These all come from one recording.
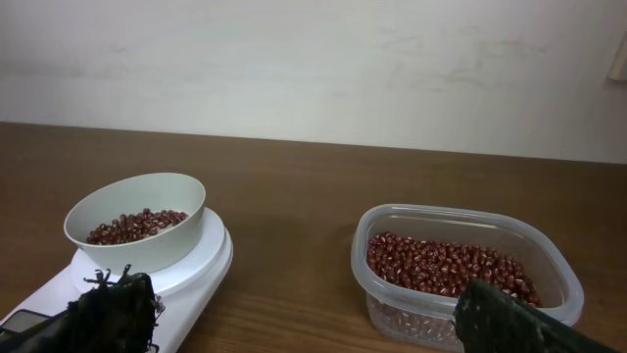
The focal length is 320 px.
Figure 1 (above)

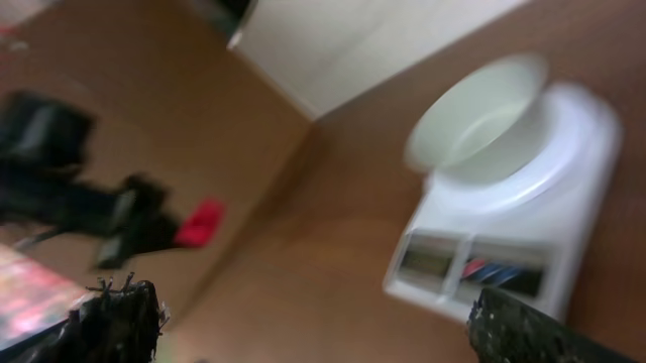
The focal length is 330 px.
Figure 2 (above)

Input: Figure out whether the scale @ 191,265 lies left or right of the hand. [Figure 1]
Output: Relative to the end effector, the scale @ 191,265 falls on the left.
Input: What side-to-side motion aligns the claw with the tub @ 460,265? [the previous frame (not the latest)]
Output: Seen from the wrist camera, the tub @ 460,265 is offset from the fingertips by 131 millimetres to the right.
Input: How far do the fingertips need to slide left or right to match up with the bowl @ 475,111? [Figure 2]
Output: Measured left/right from the fingertips, the bowl @ 475,111 sits 153 millimetres to the right.
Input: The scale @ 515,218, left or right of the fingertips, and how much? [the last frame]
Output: The lateral shift required before the jaws line up with the scale @ 515,218 is 148 millimetres to the right.
